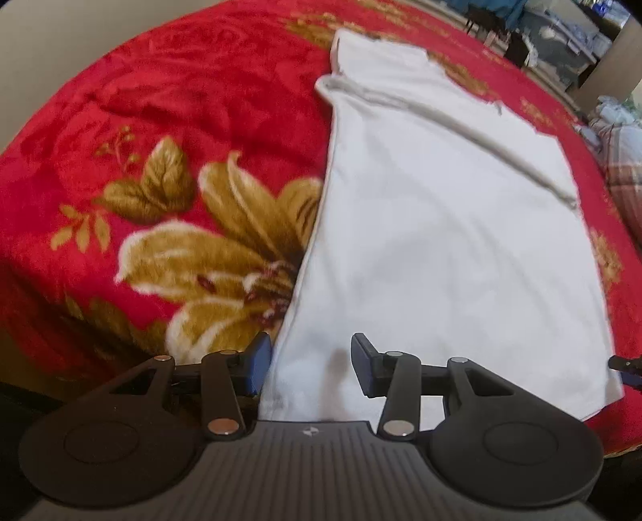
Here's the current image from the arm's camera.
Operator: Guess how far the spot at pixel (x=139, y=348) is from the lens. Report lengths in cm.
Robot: 15.0 centimeters
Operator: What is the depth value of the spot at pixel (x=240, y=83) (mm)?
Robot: 256 millimeters
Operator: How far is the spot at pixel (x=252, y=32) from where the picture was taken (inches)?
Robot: 13.4 inches
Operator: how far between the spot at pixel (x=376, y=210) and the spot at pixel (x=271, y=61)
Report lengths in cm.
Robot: 24.1 centimeters
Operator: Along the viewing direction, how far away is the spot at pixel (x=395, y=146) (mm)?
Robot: 258 millimeters
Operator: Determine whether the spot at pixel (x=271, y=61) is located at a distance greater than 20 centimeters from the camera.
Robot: yes
